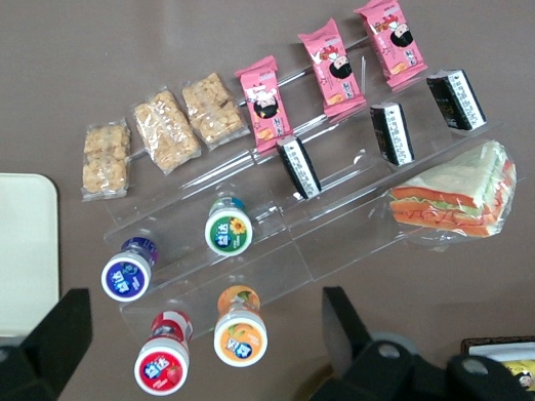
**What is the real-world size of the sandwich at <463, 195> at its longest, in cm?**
12.6 centimetres end to end.

